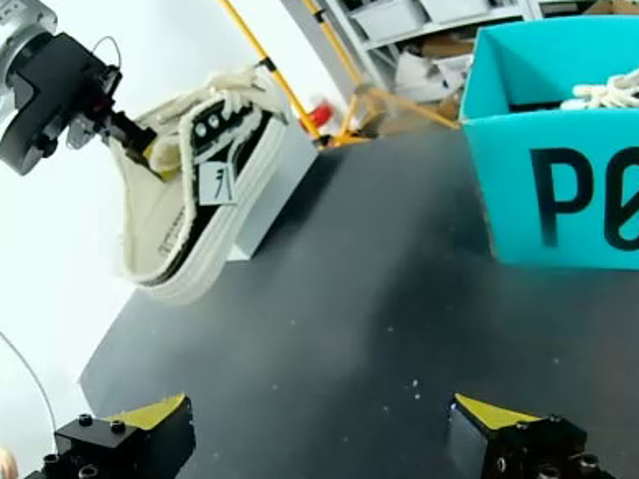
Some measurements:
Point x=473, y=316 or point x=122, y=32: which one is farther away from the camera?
point x=122, y=32
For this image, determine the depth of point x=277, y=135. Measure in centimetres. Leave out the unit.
31.0
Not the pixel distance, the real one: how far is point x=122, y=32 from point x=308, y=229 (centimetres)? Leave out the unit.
174.4
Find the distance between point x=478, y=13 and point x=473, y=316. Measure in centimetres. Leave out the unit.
202.3
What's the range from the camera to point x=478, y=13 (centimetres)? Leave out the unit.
154.4
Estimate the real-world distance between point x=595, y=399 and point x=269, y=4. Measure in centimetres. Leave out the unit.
245.4
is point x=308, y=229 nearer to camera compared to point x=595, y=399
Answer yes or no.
No
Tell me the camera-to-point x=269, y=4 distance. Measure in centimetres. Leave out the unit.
189.6
